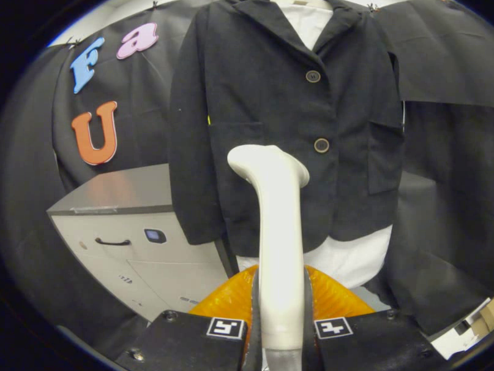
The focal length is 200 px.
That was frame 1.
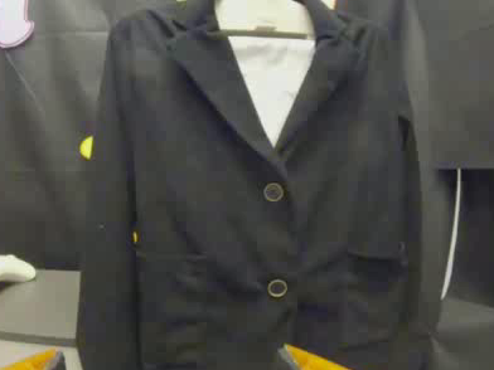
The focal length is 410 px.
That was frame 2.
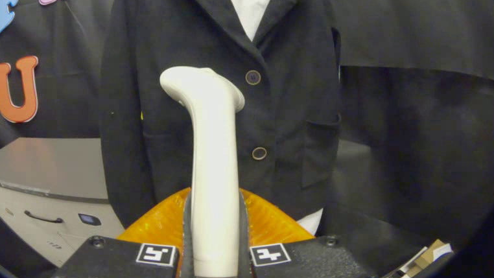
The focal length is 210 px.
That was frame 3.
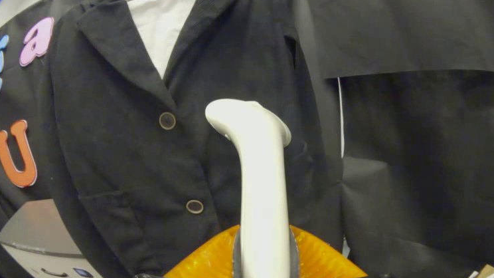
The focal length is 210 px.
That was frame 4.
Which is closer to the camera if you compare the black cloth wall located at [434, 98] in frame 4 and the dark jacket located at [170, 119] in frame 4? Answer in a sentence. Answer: The closer one is the dark jacket.
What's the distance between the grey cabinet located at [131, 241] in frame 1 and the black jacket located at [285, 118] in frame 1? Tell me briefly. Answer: Just about 40.6 centimeters.
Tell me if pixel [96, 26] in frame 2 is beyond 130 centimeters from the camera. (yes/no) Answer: no
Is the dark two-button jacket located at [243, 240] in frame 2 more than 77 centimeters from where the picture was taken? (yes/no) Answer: no
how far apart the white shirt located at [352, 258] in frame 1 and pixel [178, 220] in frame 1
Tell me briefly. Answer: About 35.3 centimeters apart.
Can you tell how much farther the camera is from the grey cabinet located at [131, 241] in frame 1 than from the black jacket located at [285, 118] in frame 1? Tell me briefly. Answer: 8.9 centimeters.
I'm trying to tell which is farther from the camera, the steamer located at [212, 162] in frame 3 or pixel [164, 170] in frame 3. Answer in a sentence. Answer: Pixel [164, 170] in frame 3 is the farther one.
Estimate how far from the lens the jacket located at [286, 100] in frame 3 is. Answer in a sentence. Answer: I'd say 32.7 centimeters.
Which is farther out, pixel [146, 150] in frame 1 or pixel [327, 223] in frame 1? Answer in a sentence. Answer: Pixel [146, 150] in frame 1 is more distant.
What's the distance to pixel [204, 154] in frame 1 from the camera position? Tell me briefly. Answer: Roughly 28.6 centimeters from the viewpoint.
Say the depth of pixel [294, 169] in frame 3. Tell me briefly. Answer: Roughly 37.0 centimeters.
